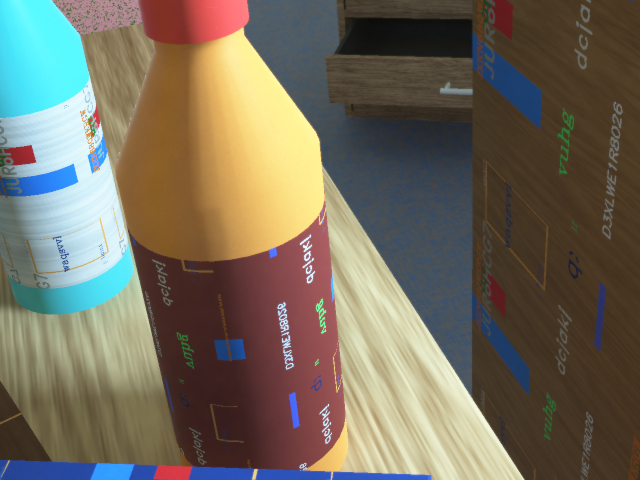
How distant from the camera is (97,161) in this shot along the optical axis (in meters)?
0.437

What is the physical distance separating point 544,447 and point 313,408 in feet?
2.096

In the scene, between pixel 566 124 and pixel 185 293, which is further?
pixel 566 124

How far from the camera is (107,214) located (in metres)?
0.451

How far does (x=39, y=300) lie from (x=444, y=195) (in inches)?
57.66

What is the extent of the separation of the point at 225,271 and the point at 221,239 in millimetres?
11

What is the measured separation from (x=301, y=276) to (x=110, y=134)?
329mm

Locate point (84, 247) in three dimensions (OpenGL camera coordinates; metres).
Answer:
(-0.105, -0.003, -0.445)

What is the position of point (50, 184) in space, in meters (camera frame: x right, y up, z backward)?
(-0.114, 0.023, -0.423)

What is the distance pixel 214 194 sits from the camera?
0.282 metres

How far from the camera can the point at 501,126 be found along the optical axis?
84.9cm

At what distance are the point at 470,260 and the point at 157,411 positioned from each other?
52.51 inches

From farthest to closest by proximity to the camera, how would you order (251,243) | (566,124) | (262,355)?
(566,124) → (262,355) → (251,243)

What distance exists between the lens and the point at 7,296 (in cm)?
47.5

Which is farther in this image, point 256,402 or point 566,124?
point 566,124

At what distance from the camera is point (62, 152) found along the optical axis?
1.376ft

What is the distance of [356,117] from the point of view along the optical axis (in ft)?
7.091

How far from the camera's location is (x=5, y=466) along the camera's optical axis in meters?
0.272

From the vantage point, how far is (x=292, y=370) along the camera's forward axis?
0.323 metres

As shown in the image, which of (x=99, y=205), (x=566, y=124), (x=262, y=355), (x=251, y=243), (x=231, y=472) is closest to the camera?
(x=231, y=472)

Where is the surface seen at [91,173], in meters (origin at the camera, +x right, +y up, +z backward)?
(-0.099, 0.029, -0.435)

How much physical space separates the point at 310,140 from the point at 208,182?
0.037 meters

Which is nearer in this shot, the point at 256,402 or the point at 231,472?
the point at 231,472
